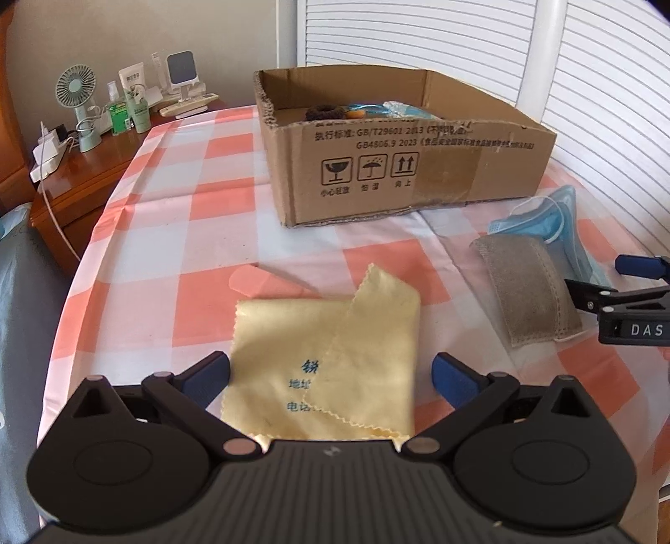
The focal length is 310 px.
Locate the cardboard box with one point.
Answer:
[419, 167]

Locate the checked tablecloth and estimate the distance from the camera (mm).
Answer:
(175, 217), 230 mm

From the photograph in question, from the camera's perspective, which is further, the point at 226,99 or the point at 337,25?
the point at 226,99

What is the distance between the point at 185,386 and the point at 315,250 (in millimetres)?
131

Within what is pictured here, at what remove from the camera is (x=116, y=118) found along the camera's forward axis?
0.501 meters

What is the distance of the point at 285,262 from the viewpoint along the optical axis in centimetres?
20.1

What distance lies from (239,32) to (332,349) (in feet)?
3.259

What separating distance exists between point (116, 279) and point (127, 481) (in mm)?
188

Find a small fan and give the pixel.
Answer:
(77, 90)

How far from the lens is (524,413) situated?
79 mm

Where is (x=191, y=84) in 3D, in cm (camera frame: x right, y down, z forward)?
(-31.1, -43.6, 54.2)

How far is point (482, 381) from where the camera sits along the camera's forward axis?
94mm

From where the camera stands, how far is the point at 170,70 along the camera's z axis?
50.0cm

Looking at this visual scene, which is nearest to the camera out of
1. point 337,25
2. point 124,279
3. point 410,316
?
point 410,316

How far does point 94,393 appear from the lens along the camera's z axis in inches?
2.74

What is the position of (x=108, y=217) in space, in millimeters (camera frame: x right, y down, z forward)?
(-208, -59, 233)

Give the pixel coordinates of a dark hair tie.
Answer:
(324, 111)

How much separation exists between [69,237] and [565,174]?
814 mm

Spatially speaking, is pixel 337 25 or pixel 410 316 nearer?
pixel 410 316

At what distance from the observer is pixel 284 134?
161mm

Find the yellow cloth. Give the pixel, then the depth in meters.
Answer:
[326, 355], 0.151 meters

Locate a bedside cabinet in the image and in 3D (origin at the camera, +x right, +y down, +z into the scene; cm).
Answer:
(84, 184), at (-43.0, -16.8, 39.7)

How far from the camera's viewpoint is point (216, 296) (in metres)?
0.182
